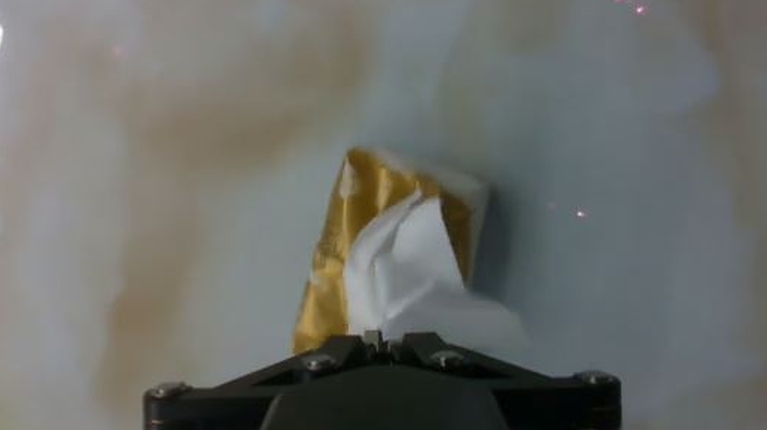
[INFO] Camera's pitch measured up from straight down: 11 deg
